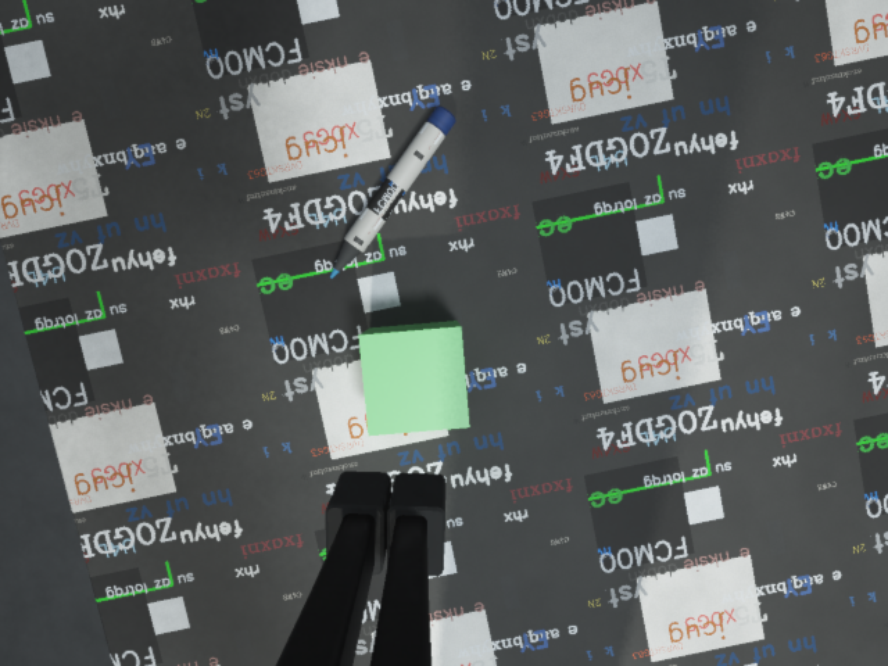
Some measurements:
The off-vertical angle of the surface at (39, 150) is 90 deg.
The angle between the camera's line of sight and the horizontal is 85 deg.
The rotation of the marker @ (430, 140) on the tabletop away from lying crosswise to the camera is 54 deg.
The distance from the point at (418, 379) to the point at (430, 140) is 12.0 centimetres.
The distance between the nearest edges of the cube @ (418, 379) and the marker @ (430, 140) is 3.2 centimetres.
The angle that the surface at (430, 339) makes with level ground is 0 deg.
